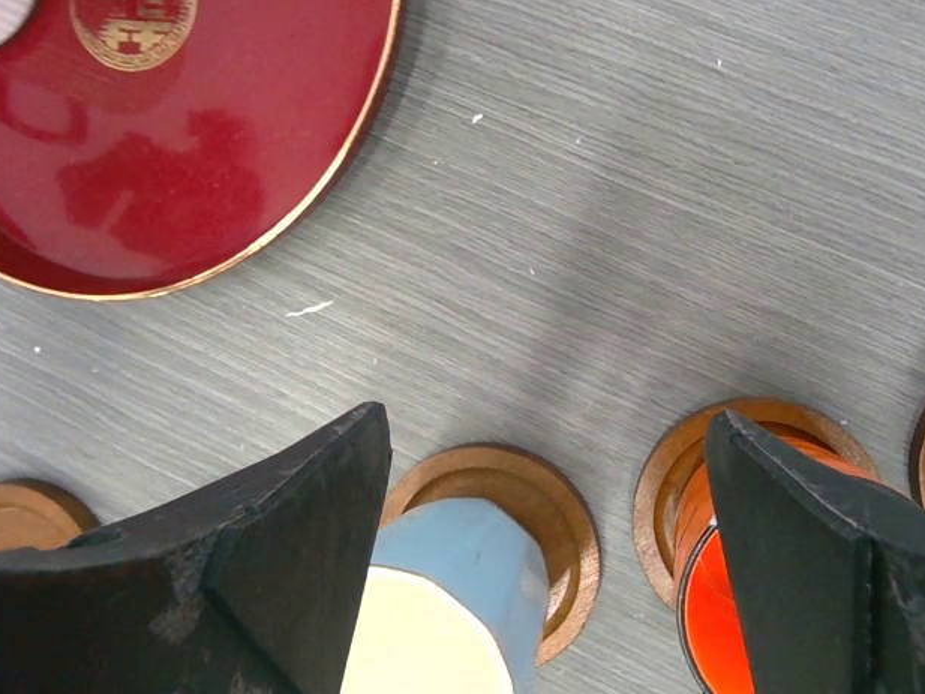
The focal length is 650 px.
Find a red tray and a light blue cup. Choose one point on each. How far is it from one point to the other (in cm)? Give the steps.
Red tray: pixel (144, 135), depth: about 32.5 cm
Light blue cup: pixel (453, 540), depth: about 22.5 cm
Offset across the image: about 24.5 cm
Depth offset = 32.5 - 22.5 = 10.0 cm
Straight-line distance = sqrt(offset across the image^2 + depth offset^2) = sqrt(24.5^2 + 10.0^2) = 26.5 cm
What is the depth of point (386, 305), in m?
0.314
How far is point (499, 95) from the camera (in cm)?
30.0
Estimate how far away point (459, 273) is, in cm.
30.7
